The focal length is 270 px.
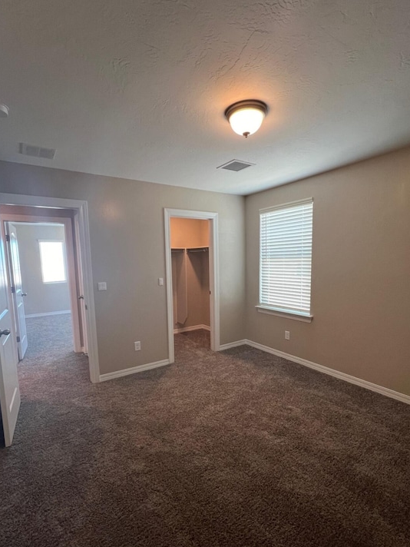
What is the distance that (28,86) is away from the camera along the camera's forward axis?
164cm

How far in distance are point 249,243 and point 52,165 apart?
3014 millimetres

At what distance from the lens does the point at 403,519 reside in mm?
1497

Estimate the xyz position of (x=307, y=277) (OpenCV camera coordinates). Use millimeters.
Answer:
(1411, 73, 3751)

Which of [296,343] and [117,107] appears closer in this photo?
[117,107]

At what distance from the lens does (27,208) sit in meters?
3.84

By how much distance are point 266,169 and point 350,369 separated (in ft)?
8.54

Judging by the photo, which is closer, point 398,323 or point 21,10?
point 21,10

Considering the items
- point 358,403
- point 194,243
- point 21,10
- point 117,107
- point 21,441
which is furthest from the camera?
point 194,243

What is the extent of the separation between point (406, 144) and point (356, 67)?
1532mm

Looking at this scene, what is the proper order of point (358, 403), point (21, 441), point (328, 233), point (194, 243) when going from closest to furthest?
point (21, 441)
point (358, 403)
point (328, 233)
point (194, 243)

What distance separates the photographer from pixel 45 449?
213 cm

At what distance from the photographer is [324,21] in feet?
4.30

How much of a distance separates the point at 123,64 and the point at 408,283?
3020 mm

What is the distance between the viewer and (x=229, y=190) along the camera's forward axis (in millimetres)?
4270

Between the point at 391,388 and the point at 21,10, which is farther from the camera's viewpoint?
the point at 391,388

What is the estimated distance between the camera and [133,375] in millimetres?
3525

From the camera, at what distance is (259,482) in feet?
5.76

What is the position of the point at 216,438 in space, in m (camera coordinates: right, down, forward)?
(0.10, 1.42, 2.22)

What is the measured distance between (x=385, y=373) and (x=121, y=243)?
11.3 feet

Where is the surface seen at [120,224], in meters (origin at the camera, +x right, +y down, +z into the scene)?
(-1.09, -0.61, 3.47)

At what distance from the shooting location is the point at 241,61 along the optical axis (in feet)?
5.04

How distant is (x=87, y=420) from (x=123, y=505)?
113cm
